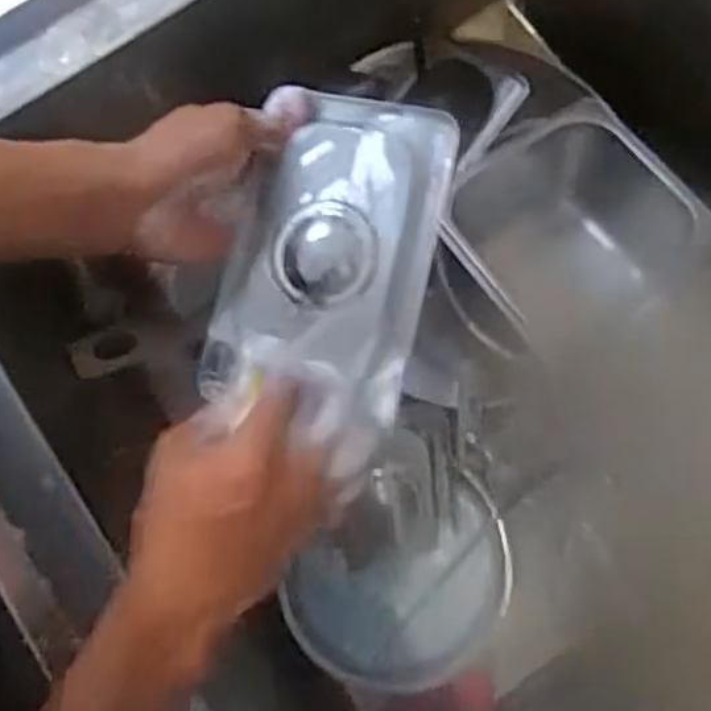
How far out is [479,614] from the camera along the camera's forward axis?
75.9 cm

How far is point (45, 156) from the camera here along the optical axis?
42.6 centimetres

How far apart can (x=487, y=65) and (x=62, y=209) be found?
16.31 inches

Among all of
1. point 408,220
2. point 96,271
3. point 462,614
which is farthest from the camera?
point 462,614

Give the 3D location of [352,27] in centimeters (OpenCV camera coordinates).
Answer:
(-0.3, -29.8, 79.5)

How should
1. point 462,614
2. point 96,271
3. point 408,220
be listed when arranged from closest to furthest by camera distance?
point 408,220, point 96,271, point 462,614

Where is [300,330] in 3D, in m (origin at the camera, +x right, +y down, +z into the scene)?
(-0.029, -0.014, 0.481)

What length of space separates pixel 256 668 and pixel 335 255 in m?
0.37

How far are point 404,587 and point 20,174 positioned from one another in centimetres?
47.8

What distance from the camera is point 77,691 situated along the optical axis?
1.251 feet

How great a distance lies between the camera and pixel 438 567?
76.3 centimetres

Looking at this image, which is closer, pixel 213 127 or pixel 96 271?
pixel 213 127

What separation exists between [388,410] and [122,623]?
15.6 centimetres

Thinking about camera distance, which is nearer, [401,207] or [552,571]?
[401,207]

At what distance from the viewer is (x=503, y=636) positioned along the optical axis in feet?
2.48

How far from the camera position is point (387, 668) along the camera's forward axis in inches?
30.04

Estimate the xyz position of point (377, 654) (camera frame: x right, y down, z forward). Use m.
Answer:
(0.019, 0.234, 0.766)

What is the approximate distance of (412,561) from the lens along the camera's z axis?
766mm

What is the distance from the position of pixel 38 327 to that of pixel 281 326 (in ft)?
0.91

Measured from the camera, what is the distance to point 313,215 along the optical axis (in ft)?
1.58

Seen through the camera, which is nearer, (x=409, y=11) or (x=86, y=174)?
(x=86, y=174)

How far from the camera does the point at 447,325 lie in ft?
2.39

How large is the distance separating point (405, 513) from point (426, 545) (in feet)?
0.10
